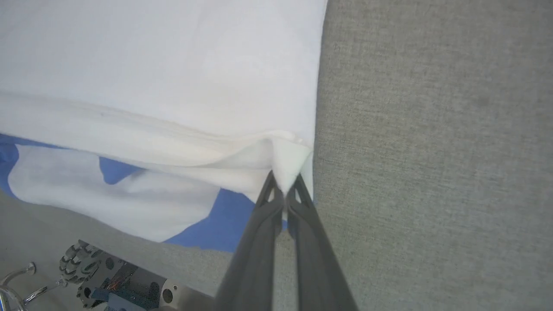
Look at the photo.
Straight-line distance, point <179, 45> to point <94, 56>, in centimetres?
Answer:
7.2 cm or so.
Estimate the distance that separates point <268, 68> and point <213, 67>. (in centimetres)
Answer:
Approximately 3.5 cm.
Is point <516, 170> less than 4.2 cm from the camera?
Answer:
No
Quick check: how far is point <516, 170> from point <450, 275>, in centimetres?
Answer:
I'd say 6.5 cm.
What depth would a depth sensor at the camera report for point <213, 67>, in centimetres?
Answer:
Roughly 13.0 cm from the viewpoint.
